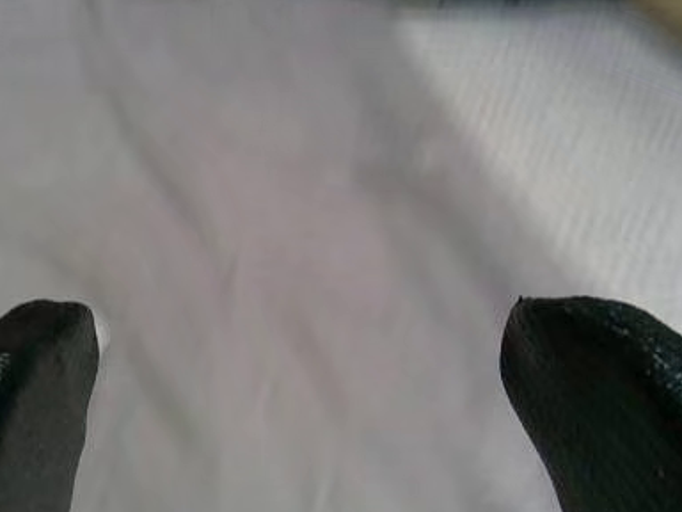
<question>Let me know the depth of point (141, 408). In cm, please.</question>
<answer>44.4 cm from the camera.</answer>
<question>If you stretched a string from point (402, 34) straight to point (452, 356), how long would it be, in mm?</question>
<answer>That's roughly 575 mm.</answer>
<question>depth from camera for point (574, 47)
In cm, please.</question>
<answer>Roughly 108.9 cm from the viewpoint.</answer>
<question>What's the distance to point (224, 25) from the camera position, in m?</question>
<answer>It's roughly 0.920 m from the lens.</answer>
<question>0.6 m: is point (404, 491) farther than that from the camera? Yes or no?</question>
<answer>no</answer>
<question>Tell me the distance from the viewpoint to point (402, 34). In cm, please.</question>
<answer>Roughly 97.5 cm from the viewpoint.</answer>
